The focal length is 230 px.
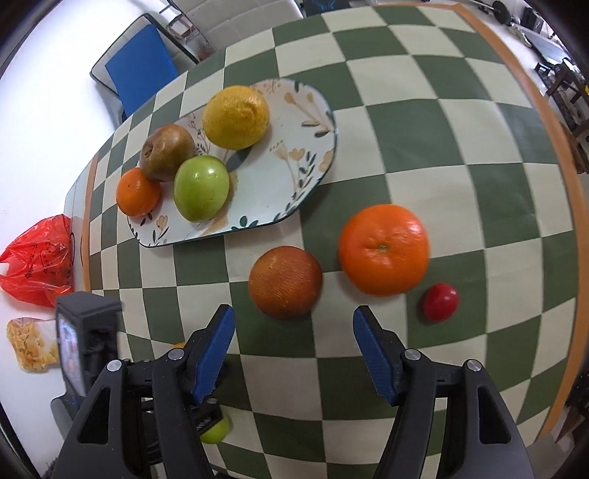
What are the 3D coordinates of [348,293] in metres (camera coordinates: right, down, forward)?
(0.046, 0.035, 0.181)

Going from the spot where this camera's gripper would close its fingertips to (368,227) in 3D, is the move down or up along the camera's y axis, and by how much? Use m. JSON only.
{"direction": "up", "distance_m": 0.051}

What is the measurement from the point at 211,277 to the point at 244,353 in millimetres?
86

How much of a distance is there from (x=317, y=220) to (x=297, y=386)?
0.157 meters

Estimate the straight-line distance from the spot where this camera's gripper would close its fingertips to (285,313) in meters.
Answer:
0.023

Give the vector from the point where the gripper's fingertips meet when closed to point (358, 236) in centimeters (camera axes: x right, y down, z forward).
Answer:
(4.0, -4.5, 0.9)

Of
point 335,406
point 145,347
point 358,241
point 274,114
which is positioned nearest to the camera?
point 358,241

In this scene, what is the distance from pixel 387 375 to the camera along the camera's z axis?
6.2 cm

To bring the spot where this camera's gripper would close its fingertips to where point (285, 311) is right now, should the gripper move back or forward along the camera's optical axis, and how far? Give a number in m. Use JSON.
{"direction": "forward", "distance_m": 0.020}

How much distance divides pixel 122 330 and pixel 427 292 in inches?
17.26

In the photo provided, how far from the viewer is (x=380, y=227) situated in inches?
5.19

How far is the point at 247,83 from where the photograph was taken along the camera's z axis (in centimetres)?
22.6

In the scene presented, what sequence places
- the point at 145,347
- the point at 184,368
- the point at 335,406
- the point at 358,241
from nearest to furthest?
the point at 184,368, the point at 358,241, the point at 335,406, the point at 145,347

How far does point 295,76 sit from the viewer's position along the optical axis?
205mm

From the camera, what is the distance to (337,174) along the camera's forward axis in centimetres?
18.7

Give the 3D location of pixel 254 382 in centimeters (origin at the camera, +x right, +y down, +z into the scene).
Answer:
(-4.0, 13.8, 20.6)

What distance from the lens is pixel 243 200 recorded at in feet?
0.677

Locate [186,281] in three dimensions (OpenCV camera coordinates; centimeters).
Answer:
(-12.1, 3.6, 23.8)

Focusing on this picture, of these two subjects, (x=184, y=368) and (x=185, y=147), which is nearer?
(x=184, y=368)

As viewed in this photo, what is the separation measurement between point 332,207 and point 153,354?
31.0 cm

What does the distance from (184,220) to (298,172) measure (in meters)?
0.137

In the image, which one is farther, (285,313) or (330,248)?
(330,248)

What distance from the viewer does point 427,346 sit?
155 mm

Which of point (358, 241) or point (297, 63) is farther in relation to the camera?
point (297, 63)

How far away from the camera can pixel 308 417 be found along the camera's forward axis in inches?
7.30

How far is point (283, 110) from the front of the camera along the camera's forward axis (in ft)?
0.641

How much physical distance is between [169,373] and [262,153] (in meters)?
0.197
